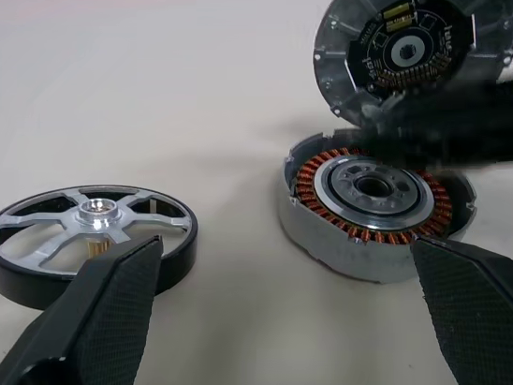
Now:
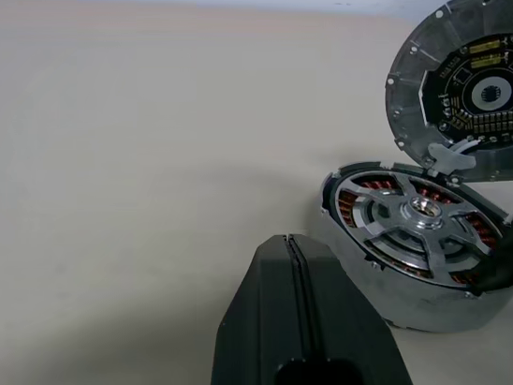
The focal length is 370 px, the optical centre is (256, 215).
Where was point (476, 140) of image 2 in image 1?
[401, 94]
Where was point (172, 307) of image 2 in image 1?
[192, 340]
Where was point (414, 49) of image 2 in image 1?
[334, 23]
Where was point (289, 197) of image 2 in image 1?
[246, 187]
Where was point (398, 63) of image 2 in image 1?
[321, 38]
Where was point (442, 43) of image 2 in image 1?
[358, 13]
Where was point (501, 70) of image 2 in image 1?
[413, 29]
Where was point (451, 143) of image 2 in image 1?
[381, 101]
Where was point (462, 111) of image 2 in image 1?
[385, 70]
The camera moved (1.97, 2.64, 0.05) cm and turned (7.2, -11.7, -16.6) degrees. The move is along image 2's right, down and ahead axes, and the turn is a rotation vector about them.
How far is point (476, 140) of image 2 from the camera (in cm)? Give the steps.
Same point in image 1: (401, 94)
Lens distortion: small
Corrected for the turn = (401, 94) rotated by (-7.2, 11.7, 16.6) degrees = (517, 194)
Shift in y = 194 - 140 = 54 px
Pixels from centre = 194 - 215 = -21 px
Depth = (focal length * move down - pixels from centre * move ahead) / shift = (370 * 2.64 - (-21) * 0.05) / 54 = (976.8 - (-1.05)) / 54 = 977.85 / 54 = 18.1 cm
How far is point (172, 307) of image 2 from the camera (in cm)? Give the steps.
Same point in image 1: (192, 340)
Lens distortion: small
Corrected for the turn = (192, 340) rotated by (-7.2, 11.7, 16.6) degrees = (225, 376)
Shift in y = 376 - 307 = 69 px
Pixels from centre = 376 - 215 = 161 px
Depth = (focal length * move down - pixels from centre * move ahead) / shift = (370 * 2.64 - 161 * 0.05) / 69 = (976.8 - 8.05) / 69 = 968.75 / 69 = 14.0 cm
